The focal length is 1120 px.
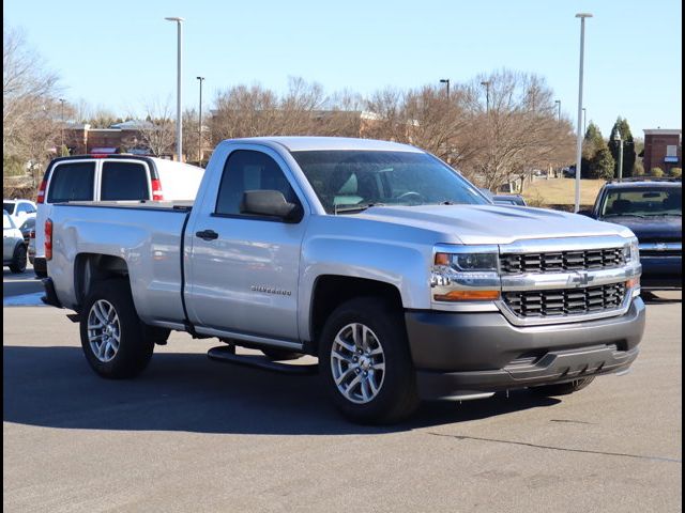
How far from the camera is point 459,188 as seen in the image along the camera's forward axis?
9148 mm

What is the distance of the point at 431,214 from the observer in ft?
26.2

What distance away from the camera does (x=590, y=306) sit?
25.7ft

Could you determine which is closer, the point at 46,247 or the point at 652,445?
the point at 652,445

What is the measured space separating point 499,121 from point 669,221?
42.8 m

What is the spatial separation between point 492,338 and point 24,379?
4.62m

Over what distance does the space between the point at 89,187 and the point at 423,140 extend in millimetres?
38390

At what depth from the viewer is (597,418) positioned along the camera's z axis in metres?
7.98

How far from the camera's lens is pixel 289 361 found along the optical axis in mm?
10547

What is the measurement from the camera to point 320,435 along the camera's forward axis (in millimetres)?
7551

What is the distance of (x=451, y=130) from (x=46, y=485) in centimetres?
4992

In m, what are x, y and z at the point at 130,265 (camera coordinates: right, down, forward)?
(-1.85, 0.08, 9.77)

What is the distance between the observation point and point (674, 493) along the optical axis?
19.7 feet

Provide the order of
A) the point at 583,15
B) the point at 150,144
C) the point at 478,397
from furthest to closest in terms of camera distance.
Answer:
the point at 150,144, the point at 583,15, the point at 478,397

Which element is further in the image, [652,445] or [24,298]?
[24,298]

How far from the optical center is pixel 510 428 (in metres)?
7.70

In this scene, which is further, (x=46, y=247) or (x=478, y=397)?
(x=46, y=247)

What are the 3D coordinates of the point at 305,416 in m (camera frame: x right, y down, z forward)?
(-0.27, 1.17, 8.23)

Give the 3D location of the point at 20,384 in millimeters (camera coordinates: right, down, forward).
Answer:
(-2771, 1102, 9688)

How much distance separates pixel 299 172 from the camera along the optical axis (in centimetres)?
854

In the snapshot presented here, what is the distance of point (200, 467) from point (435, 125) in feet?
161

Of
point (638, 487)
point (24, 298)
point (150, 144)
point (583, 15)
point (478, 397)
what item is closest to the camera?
point (638, 487)

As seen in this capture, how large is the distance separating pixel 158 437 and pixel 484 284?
2393 mm
